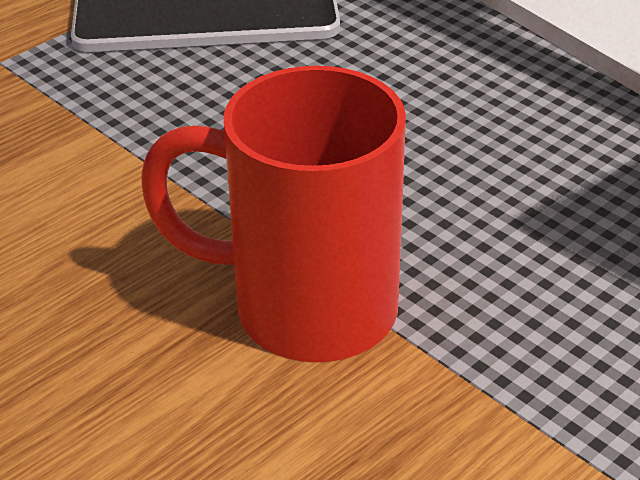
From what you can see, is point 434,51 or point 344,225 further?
point 434,51

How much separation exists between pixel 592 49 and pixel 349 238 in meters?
0.250

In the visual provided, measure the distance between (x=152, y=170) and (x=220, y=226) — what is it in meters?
0.080

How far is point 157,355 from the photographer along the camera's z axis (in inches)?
19.48

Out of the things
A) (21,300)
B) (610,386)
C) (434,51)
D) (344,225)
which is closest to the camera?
(344,225)

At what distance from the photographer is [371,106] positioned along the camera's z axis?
18.78 inches

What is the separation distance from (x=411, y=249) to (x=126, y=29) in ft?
0.731

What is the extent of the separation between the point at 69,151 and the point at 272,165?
197 mm

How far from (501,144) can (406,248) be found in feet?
0.295

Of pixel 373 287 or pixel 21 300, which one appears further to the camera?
pixel 21 300

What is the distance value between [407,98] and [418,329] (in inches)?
6.47

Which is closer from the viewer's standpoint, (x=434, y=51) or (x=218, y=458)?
(x=218, y=458)

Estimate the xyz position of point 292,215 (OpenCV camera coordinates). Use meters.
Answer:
(-0.010, -0.009, 0.443)

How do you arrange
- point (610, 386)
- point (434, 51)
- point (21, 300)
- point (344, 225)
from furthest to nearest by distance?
point (434, 51), point (21, 300), point (610, 386), point (344, 225)

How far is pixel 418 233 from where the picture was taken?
54.9 centimetres

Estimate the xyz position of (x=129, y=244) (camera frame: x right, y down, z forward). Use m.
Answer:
(-0.083, 0.002, 0.546)

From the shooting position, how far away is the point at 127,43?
0.661m

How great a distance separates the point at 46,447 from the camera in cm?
46.0

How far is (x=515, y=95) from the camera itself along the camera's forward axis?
0.629m

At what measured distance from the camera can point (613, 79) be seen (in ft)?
2.097

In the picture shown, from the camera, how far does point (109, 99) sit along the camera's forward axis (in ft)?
2.070

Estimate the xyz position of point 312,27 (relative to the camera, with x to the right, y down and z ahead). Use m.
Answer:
(-0.004, -0.113, 0.666)

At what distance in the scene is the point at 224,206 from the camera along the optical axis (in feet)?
1.854
